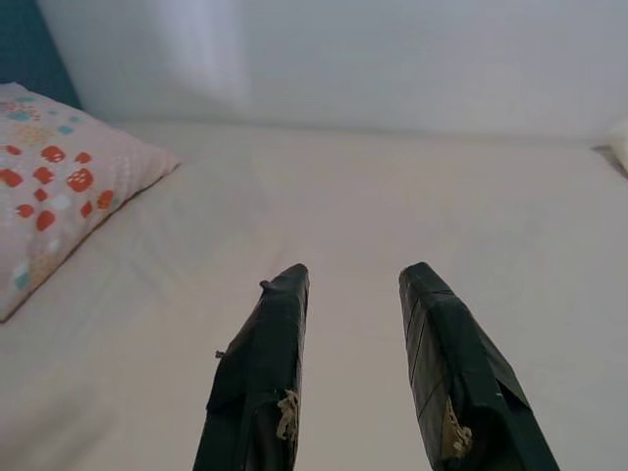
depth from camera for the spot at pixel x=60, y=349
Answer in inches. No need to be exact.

20 inches.

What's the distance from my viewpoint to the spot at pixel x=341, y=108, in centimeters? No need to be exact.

92 centimeters.

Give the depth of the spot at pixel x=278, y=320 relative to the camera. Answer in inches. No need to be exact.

3 inches.

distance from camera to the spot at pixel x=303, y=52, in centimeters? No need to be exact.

86 centimeters.

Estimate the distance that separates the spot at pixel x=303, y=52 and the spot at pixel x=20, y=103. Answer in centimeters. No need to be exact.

54 centimeters.

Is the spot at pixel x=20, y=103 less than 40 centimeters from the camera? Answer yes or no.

No.

